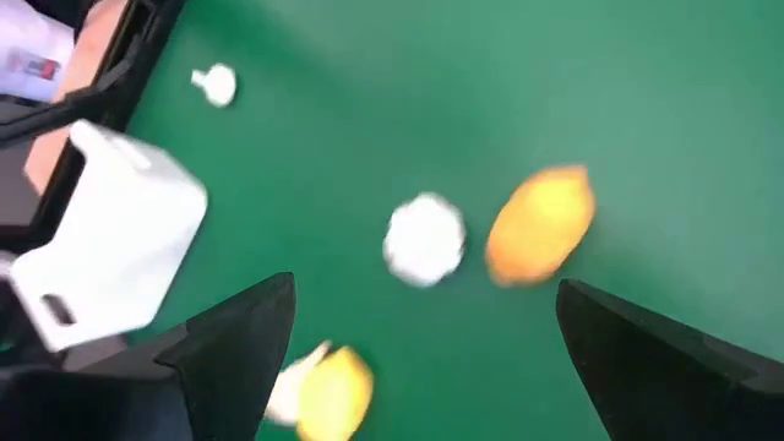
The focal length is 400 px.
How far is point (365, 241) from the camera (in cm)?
33.3
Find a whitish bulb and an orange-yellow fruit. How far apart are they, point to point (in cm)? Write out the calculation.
Whitish bulb: at (425, 234), depth ≈ 26.8 cm
Orange-yellow fruit: at (543, 222), depth ≈ 23.0 cm
Gap in the image plane ≈ 6.6 cm
Depth gap = 26.8 − 23.0 = 3.8 cm
Total distance = √(gap in the image plane² + depth gap²) = √(6.6² + 3.8²) = 7.6 cm
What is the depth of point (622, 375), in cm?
8.1
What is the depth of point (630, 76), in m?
0.25
